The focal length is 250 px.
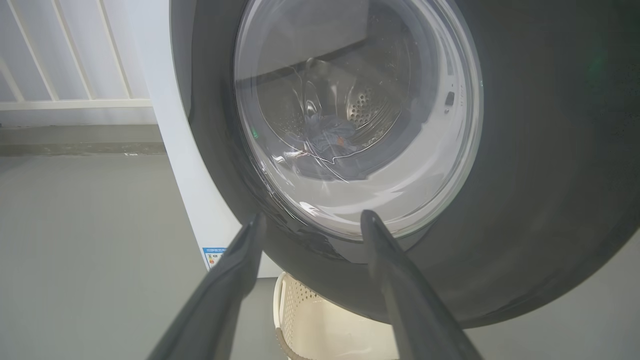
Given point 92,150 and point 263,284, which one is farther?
point 92,150

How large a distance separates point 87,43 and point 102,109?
31.3cm

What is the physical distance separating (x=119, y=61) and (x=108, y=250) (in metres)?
0.838

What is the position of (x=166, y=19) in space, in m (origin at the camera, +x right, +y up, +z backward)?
(-0.212, 0.236, -0.315)

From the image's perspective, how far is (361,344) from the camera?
1.732ft

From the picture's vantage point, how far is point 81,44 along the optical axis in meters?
0.949

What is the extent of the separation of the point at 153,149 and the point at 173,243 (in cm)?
66.6

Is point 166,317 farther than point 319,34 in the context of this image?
Yes

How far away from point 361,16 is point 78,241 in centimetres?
100.7

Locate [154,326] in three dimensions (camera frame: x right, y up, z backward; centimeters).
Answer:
(-38.1, -30.3, -53.3)

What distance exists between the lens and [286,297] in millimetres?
494

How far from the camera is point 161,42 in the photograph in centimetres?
33.4

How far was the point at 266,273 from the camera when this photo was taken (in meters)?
0.607

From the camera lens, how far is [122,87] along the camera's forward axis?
42.22 inches

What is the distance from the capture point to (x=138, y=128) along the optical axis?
123.3 centimetres

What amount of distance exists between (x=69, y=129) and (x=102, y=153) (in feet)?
0.828

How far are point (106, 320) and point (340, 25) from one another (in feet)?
2.555

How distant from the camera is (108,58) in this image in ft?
3.260

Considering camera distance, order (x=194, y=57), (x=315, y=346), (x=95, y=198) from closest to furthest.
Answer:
(x=194, y=57), (x=315, y=346), (x=95, y=198)

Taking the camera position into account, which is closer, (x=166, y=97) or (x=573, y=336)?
(x=166, y=97)

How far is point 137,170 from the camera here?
1078mm

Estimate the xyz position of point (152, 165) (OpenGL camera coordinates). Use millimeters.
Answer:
(-800, 129, -1118)

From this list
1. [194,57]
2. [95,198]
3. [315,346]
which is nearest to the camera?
[194,57]
